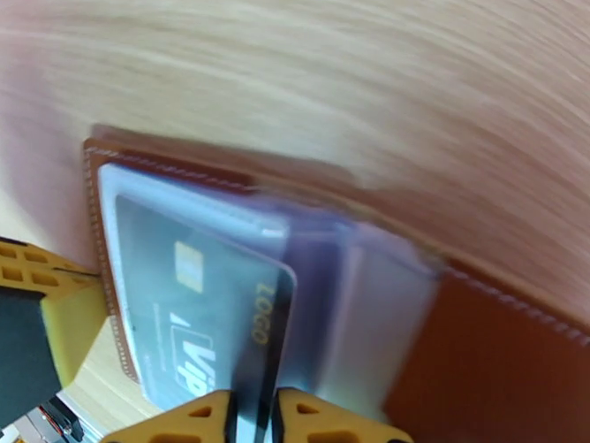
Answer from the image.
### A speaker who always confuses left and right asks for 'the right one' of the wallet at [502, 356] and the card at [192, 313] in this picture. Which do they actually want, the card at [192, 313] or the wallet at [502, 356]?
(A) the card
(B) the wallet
(A) the card

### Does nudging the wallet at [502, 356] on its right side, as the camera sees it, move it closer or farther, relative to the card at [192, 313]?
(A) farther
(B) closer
(B) closer

